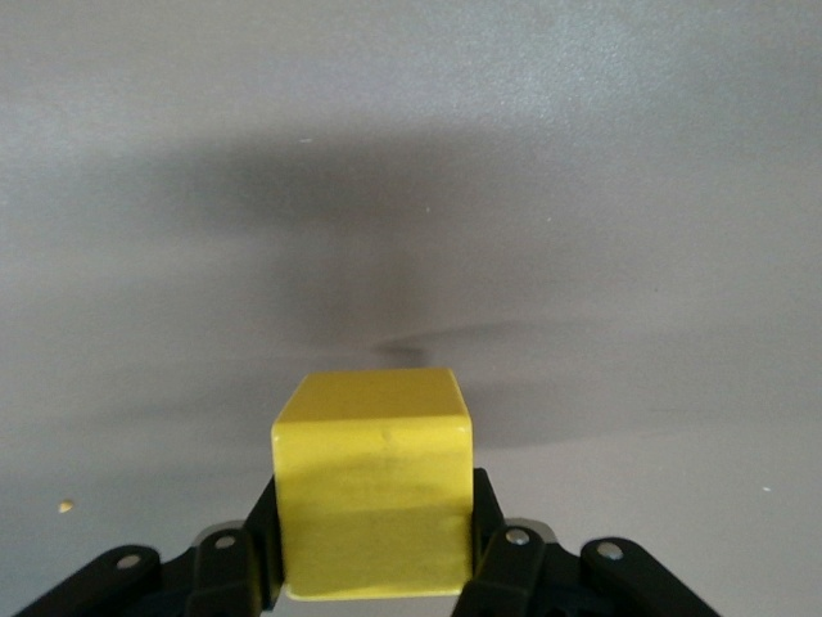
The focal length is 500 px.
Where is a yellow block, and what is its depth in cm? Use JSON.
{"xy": [375, 491], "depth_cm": 12.9}
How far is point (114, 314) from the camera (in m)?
0.189
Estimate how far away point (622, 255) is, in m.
0.175
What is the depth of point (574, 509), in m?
0.214
